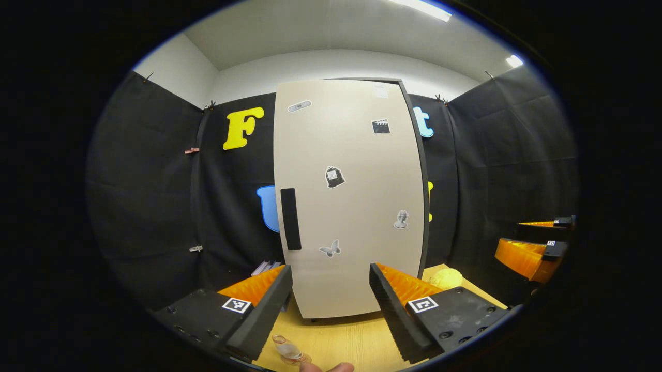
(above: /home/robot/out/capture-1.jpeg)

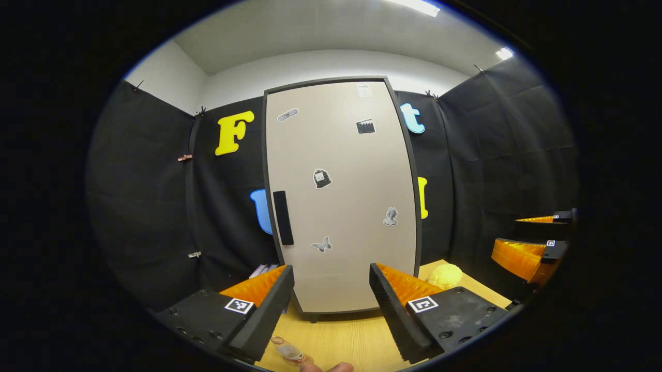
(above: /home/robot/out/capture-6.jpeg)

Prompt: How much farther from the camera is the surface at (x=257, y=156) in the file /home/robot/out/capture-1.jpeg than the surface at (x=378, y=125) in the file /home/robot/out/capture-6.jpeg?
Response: 51.7 cm

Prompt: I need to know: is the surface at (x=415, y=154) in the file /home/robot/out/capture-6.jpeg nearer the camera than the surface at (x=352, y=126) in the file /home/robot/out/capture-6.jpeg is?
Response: Nope

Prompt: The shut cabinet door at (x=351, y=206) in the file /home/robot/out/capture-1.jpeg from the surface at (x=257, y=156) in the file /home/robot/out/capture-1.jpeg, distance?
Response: Approx. 75.2 cm

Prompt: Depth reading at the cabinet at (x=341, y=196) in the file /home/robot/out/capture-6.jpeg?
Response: Approx. 39.8 cm

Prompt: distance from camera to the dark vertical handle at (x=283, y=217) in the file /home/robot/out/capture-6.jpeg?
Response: Approx. 40.1 cm

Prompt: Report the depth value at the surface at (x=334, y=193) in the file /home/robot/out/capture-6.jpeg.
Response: Approx. 39.9 cm

